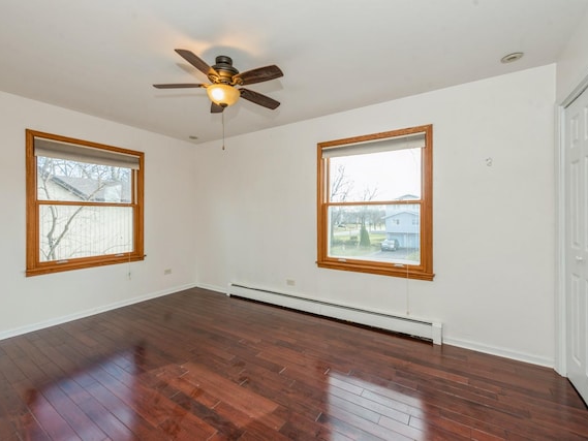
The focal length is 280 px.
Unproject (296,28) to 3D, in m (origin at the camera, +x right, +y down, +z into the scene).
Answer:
(0.01, -1.43, 2.11)

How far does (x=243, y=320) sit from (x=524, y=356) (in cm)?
302

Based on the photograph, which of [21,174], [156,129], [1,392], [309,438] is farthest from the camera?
[156,129]

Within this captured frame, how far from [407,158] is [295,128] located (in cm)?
167

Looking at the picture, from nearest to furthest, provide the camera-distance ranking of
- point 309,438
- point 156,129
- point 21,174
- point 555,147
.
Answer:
point 309,438 → point 555,147 → point 21,174 → point 156,129

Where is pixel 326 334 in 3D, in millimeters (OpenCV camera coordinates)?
(368, 1339, 3359)

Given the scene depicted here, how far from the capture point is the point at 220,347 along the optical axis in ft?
9.77

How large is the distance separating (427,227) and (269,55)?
2.43 metres

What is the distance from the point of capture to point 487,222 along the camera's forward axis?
2.99 m

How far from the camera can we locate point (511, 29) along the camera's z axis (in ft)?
7.24

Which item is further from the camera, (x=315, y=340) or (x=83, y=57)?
(x=315, y=340)

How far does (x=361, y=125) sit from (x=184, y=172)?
328 cm

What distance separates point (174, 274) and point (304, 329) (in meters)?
2.79

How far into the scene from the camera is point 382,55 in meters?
2.51

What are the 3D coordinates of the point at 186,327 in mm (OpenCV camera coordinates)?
(-1345, 1337, 3458)

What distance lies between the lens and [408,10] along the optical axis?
1.98 m

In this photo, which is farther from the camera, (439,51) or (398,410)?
(439,51)

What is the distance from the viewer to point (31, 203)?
130 inches

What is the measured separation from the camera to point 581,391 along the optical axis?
228 cm

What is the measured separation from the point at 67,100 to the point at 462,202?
15.5 feet

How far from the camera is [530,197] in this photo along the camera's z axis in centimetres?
281

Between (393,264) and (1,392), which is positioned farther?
(393,264)

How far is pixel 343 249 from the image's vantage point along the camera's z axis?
3941mm
